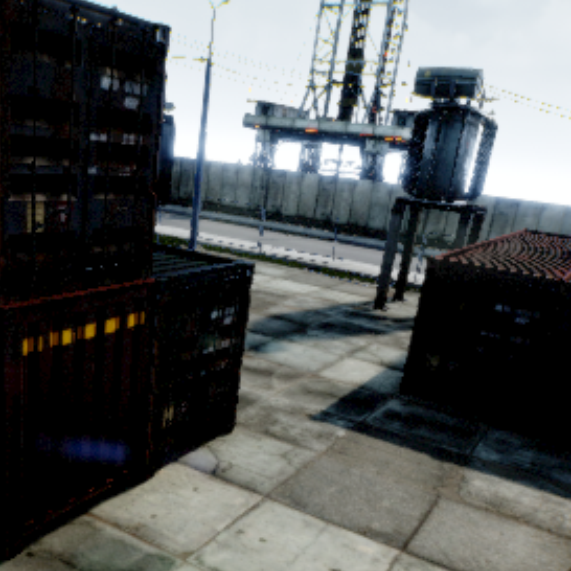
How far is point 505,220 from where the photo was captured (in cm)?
4105

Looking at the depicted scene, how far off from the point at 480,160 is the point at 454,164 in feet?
3.37

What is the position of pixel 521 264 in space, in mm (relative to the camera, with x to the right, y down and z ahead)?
(5252, -351, 16128)

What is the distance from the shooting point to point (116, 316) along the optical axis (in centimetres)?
817

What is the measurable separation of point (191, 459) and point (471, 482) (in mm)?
4628

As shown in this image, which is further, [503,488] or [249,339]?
[249,339]

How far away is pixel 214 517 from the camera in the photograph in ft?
28.6

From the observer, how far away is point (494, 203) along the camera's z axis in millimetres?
41232

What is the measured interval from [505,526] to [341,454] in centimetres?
281

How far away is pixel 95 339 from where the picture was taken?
788 centimetres

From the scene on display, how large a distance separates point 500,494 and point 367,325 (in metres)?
10.5

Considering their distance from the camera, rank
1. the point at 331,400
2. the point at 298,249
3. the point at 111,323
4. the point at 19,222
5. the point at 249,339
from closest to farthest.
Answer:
the point at 19,222, the point at 111,323, the point at 331,400, the point at 249,339, the point at 298,249

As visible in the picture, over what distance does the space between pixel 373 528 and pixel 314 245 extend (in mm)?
30789

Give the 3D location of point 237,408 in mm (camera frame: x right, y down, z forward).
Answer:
(-944, 2408, 12741)

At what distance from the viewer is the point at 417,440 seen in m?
12.5

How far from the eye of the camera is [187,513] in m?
8.70

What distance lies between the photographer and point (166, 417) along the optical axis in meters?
9.67

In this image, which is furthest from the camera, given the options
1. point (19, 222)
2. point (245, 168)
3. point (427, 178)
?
point (245, 168)

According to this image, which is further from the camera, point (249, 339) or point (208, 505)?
point (249, 339)

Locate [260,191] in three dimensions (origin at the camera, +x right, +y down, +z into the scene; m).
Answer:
(-1.92, -6.20, 47.71)

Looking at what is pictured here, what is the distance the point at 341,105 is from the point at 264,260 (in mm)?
31291

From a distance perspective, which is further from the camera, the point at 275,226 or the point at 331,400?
the point at 275,226

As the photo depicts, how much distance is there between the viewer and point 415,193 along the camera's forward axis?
2248cm
